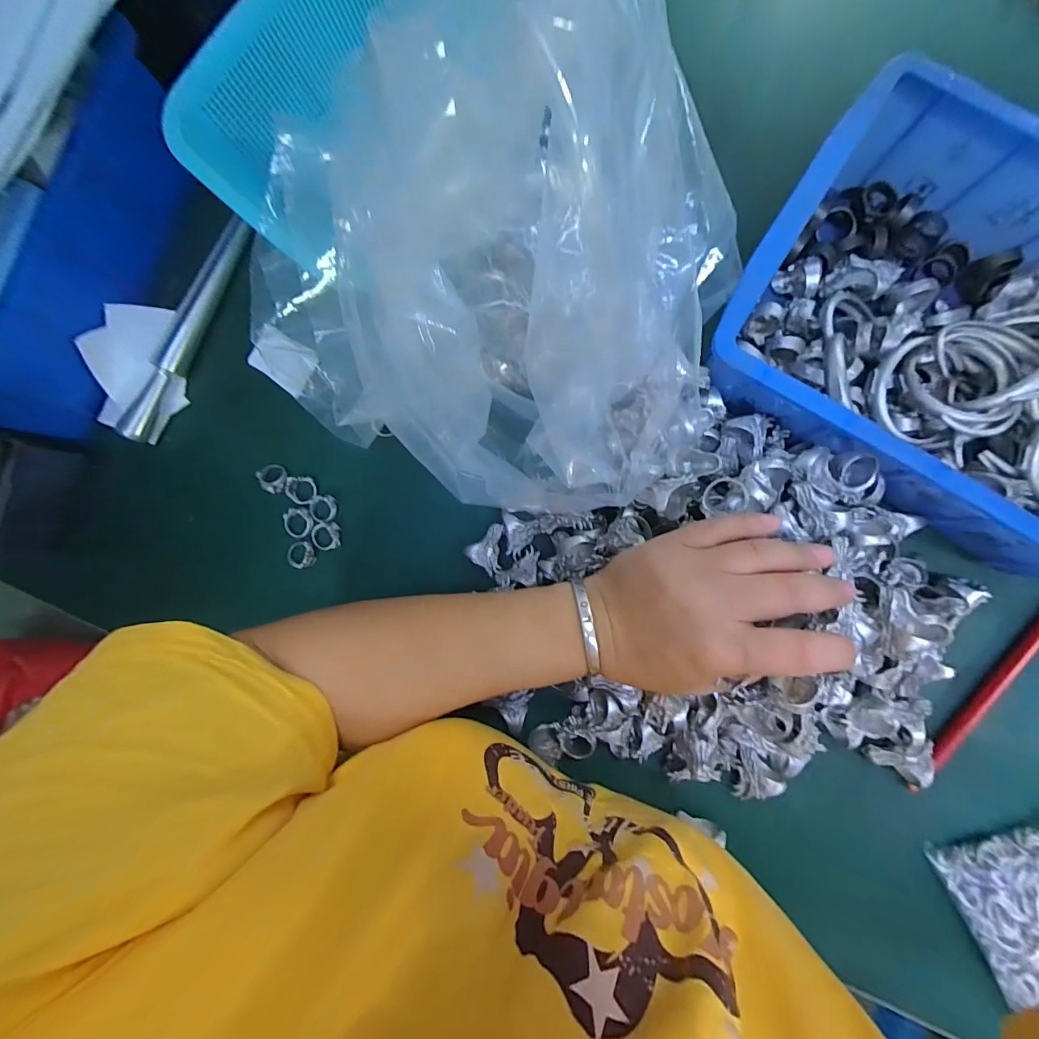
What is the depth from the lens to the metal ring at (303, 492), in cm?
35.4
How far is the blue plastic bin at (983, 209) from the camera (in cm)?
28.4
